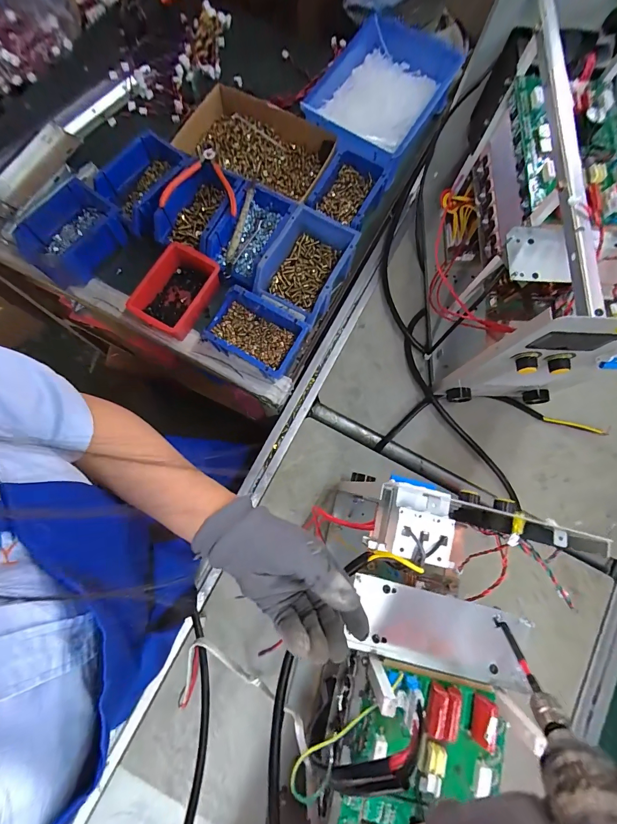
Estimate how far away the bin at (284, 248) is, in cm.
58.5
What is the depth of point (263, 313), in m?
0.529
